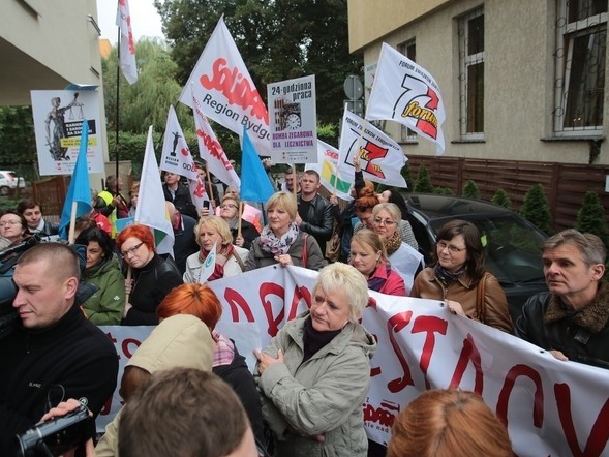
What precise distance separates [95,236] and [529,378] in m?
3.17

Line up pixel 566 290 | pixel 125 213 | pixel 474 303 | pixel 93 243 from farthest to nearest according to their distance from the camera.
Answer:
pixel 125 213 → pixel 93 243 → pixel 474 303 → pixel 566 290

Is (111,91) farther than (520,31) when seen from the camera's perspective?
Yes

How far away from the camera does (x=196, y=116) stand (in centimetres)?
577

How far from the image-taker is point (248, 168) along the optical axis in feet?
16.1

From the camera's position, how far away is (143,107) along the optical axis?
3584cm

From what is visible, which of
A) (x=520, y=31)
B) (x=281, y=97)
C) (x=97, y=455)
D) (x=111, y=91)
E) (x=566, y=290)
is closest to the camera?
(x=97, y=455)

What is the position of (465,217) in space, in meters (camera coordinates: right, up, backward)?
(1.77, 0.12, -5.60)

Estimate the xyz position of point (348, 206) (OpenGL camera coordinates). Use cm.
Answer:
(49, 25, -566)

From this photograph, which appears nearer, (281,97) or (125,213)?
(281,97)

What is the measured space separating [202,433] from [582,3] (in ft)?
31.3

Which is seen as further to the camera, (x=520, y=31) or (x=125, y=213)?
(x=520, y=31)

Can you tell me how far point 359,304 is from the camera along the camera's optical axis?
2.45m

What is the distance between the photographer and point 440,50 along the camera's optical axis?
12403mm

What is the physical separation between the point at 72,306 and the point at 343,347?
3.93 ft

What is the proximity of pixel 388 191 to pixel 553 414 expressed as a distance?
3.62 m

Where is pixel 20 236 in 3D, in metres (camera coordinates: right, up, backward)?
(-2.66, -0.07, -4.50)

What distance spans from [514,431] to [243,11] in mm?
26721

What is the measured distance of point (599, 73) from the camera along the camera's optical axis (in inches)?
318

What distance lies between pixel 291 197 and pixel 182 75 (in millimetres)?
28195

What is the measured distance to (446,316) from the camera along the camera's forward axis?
292cm

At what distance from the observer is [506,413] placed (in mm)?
2683

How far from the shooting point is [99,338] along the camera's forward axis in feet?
6.38
